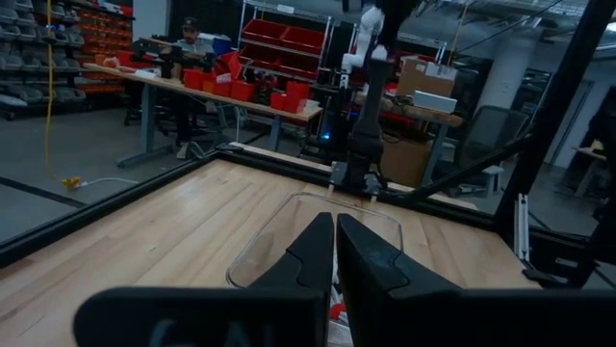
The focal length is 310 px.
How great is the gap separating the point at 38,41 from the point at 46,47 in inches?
7.56

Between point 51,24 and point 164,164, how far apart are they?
2074 millimetres

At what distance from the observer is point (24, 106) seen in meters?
3.133

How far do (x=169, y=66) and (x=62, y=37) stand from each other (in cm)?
188.7

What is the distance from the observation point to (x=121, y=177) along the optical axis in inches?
96.04

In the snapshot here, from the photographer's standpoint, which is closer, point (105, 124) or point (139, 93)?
point (105, 124)

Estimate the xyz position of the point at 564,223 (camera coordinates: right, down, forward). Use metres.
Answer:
(2.914, 0.534, 3.533)

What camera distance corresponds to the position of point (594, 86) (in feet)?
15.401

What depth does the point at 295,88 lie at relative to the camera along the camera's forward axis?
2.233 meters

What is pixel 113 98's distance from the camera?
424.6 centimetres

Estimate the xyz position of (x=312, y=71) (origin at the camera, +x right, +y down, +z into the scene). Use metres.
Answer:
(0.027, -1.352, 4.031)

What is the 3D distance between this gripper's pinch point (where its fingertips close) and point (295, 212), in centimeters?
51.7

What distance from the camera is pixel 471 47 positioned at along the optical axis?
4.584 metres

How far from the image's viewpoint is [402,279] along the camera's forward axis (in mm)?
63

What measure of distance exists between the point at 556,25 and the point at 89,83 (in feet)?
20.885

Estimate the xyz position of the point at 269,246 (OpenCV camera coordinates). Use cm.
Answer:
(-6.5, 11.0, 49.3)

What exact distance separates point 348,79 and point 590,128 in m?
4.396

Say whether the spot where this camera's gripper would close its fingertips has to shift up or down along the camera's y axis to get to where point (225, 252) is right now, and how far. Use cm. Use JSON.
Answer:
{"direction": "down", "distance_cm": 9.2}

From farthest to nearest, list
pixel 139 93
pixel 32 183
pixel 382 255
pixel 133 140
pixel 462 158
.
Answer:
pixel 139 93, pixel 133 140, pixel 462 158, pixel 32 183, pixel 382 255

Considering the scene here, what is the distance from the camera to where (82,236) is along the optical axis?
418 millimetres

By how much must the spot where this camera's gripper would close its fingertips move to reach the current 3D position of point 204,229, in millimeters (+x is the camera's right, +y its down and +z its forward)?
(-179, 66, 389)

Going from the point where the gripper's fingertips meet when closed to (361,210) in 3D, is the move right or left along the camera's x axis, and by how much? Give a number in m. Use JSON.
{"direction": "right", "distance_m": 0.104}

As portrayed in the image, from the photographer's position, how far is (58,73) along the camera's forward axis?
3487 mm

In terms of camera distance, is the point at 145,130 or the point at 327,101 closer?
the point at 145,130

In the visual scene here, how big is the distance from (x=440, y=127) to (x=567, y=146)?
4.037 meters

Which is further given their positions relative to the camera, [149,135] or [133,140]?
[133,140]

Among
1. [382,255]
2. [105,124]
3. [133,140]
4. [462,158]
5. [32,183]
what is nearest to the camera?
[382,255]
